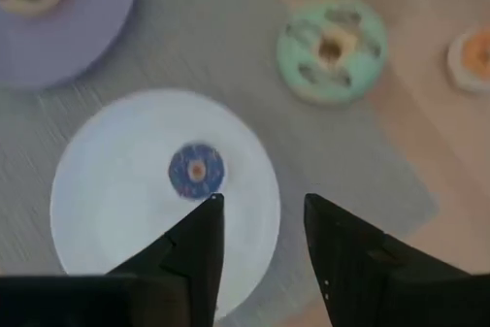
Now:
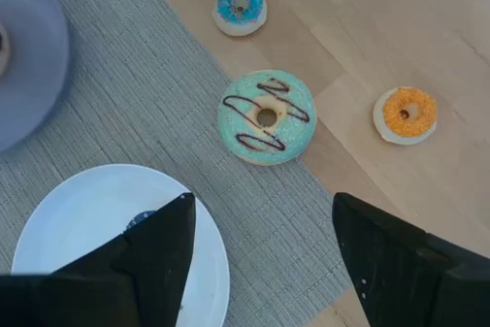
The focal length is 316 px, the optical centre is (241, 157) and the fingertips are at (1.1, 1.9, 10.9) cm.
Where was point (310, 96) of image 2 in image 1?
[382, 29]
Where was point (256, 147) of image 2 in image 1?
[318, 82]
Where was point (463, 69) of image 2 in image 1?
out of view
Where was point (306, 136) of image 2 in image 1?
[372, 74]
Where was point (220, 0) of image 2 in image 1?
out of view
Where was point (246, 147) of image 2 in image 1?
[307, 81]
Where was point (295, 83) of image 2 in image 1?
[368, 14]
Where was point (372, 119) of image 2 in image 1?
[445, 62]
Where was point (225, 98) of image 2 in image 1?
[288, 28]
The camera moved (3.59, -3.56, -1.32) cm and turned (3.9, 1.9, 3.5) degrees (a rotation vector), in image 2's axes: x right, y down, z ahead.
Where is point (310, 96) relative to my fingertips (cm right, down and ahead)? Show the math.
Same point in image 1: (382, 29)
Lens distortion: small
Without the rotation = (382, 29) rotated by (-3.9, -1.9, -3.5) degrees = (359, 47)
Parallax in x = 359 - 310 = 49 px
Pixels from centre = 359 - 241 = 118 px
Depth = (focal length * move right - pixels from centre * move ahead) / parallax = (316 * 3.59 - 118 * (-1.32)) / 49 = (1134.44 - (-155.76)) / 49 = 1290.2 / 49 = 26.3 cm
Right of the camera = (x - centre x) * depth / focal length = (310 - 241) * 26.3 / 316 = 5.7 cm
Down from the camera = (y - centre y) * depth / focal length = (96 - 157) * 26.3 / 316 = -5.1 cm
From the fingertips = (right, down, depth) - fingertips = (5.7, -5.1, 26.3) - (1.1, 1.9, 10.9) = (4.6, -7.0, 15.4) cm
Between the fingers? no
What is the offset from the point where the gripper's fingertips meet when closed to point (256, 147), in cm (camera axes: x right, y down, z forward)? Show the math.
Same point in image 1: (318, 82)
Lens distortion: small
Without the rotation = (318, 82) rotated by (-3.9, -1.9, -3.5) degrees = (302, 101)
Parallax in x = 302 - 256 = 46 px
Pixels from centre = 302 - 241 = 61 px
Depth = (focal length * move right - pixels from centre * move ahead) / parallax = (316 * 3.59 - 61 * (-1.32)) / 46 = (1134.44 - (-80.52)) / 46 = 1214.96 / 46 = 26.4 cm
Right of the camera = (x - centre x) * depth / focal length = (256 - 241) * 26.4 / 316 = 1.3 cm
Down from the camera = (y - centre y) * depth / focal length = (147 - 157) * 26.4 / 316 = -0.8 cm
From the fingertips = (right, down, depth) - fingertips = (1.3, -0.8, 26.4) - (1.1, 1.9, 10.9) = (0.2, -2.7, 15.5) cm
Between the fingers? no
